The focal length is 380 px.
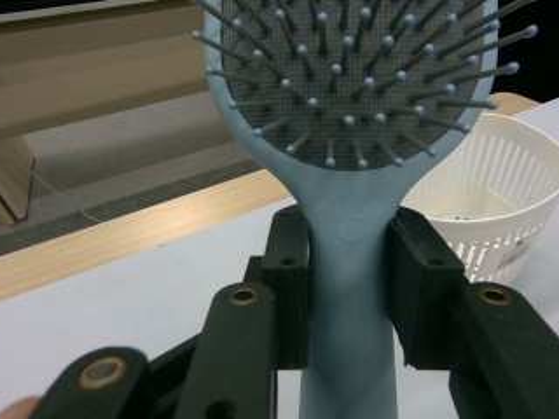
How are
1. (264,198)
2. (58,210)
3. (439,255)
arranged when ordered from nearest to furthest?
(439,255)
(264,198)
(58,210)

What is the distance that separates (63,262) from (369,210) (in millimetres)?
400

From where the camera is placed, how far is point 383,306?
9.3 cm

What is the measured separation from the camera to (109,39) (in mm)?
1410

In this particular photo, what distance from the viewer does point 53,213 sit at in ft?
5.379

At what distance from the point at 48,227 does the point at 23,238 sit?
0.086 meters

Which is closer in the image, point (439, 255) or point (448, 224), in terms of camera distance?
point (439, 255)

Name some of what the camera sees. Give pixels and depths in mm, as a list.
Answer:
- hairbrush (350,262): 91 mm
- basket (505,185): 311 mm

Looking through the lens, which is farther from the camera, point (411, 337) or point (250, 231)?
point (250, 231)

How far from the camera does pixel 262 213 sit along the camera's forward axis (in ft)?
1.304

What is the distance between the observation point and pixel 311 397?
10.2cm

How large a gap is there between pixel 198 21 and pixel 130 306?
1.447 metres

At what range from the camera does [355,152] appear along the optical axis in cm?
8.3

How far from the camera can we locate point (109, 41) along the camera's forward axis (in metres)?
1.416

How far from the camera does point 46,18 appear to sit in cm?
129.2

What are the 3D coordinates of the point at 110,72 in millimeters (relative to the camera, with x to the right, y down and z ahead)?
(-633, -520, 1483)

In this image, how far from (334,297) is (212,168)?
1.752 meters

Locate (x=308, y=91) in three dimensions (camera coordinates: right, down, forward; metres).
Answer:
(0.007, -0.026, 0.084)
